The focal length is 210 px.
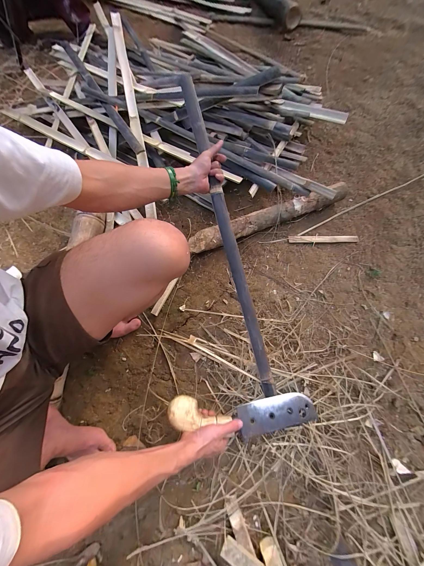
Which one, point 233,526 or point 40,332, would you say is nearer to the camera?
point 40,332

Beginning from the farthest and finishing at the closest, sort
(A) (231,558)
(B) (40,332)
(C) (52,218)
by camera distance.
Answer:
(C) (52,218), (A) (231,558), (B) (40,332)

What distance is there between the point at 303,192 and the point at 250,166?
7.87 inches

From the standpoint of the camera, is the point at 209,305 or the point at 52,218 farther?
the point at 52,218

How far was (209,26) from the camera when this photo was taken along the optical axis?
1110 mm

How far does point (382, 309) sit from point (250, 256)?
1.438 ft

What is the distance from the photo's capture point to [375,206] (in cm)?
78.2

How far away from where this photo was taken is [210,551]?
18.56 inches

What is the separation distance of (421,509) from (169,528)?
60.9 cm

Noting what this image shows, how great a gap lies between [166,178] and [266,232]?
393 mm

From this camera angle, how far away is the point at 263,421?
0.51m

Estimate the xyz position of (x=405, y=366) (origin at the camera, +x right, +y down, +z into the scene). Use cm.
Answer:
(55.8, 24.0, 59.4)

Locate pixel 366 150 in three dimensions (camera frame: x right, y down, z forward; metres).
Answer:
(0.645, -0.551, 0.858)

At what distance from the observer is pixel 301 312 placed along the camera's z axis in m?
0.64

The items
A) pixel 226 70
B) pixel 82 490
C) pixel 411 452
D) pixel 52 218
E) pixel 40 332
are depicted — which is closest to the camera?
pixel 82 490

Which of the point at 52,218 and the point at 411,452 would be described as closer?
the point at 411,452

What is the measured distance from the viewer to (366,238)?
2.408 feet

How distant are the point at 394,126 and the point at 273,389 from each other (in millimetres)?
1204

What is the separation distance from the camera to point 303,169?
83.2 cm

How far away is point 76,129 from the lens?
807 mm

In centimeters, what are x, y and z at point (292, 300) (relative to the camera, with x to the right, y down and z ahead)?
(25.5, 5.6, 65.3)

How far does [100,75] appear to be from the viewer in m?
0.83

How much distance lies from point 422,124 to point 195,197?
109.7 centimetres
